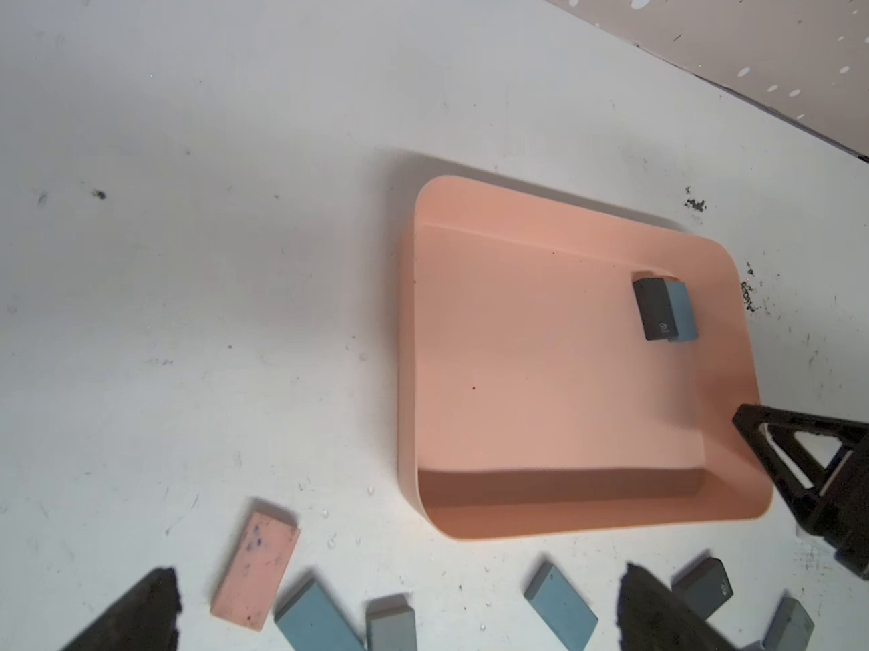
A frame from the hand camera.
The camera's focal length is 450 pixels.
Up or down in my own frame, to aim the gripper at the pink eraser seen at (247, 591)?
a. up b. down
b.
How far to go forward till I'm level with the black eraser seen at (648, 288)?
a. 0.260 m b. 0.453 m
a.
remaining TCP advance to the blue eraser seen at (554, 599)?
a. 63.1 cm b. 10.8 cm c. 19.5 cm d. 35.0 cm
b.
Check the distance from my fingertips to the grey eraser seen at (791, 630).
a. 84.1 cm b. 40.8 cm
b.
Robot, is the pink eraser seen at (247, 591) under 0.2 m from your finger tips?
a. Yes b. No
a.
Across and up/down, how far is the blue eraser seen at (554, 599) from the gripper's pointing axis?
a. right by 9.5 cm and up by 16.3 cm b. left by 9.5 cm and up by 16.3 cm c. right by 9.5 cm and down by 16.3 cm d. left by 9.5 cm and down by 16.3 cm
c.
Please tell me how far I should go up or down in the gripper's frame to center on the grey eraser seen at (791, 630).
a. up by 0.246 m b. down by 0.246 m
b.
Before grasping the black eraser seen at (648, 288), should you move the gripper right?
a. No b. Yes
b.
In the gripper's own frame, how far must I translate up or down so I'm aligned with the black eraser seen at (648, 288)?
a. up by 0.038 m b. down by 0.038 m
b.
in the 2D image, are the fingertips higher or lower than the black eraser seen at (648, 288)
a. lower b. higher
a.
